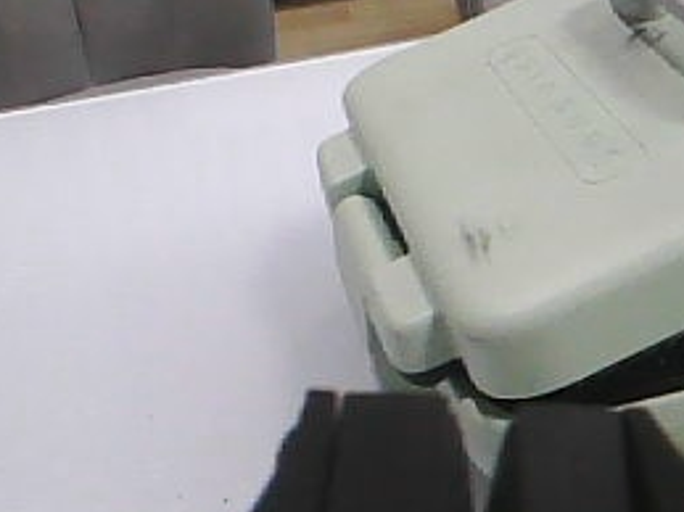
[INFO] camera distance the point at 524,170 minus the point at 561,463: 39.1 centimeters
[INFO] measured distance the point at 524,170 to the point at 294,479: 40.4 centimeters
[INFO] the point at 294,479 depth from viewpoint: 10.1 centimeters
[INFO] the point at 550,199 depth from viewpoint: 47.1 centimeters
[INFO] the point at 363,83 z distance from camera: 61.6 centimeters
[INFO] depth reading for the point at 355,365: 59.8 centimeters
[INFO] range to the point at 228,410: 58.1 centimeters
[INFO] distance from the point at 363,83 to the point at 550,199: 17.1 centimeters
